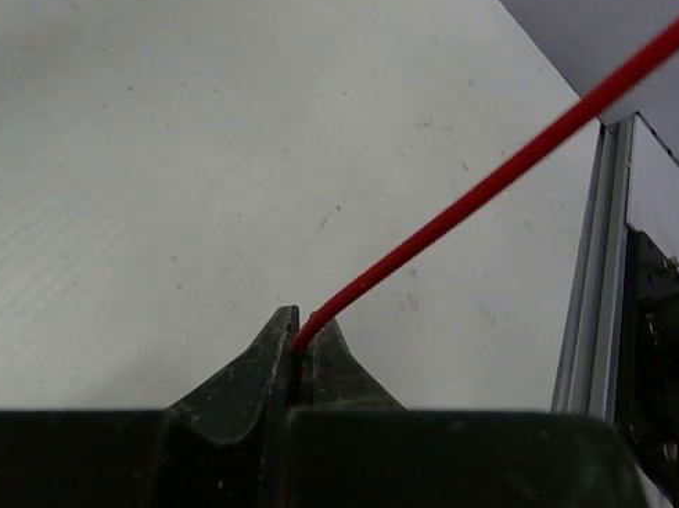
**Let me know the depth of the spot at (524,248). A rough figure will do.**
The spot at (524,248) sits about 33 centimeters away.

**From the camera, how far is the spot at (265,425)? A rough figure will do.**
7 centimeters from the camera.

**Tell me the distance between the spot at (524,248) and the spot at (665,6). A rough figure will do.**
Roughly 34 centimeters.

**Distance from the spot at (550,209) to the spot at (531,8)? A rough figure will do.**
It's about 27 centimeters.

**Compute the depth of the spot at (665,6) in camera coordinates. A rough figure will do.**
It's about 50 centimeters away.

